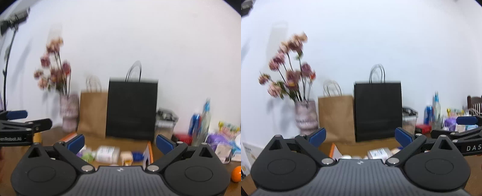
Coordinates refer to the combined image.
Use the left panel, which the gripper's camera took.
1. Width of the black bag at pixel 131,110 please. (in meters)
0.251
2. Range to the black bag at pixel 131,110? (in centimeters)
56.2
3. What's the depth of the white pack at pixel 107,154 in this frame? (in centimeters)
38.1
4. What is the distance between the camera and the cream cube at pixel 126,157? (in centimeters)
38.2
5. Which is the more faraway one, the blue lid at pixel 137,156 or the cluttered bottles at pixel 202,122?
cluttered bottles
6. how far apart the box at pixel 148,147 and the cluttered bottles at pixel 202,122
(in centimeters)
41.6
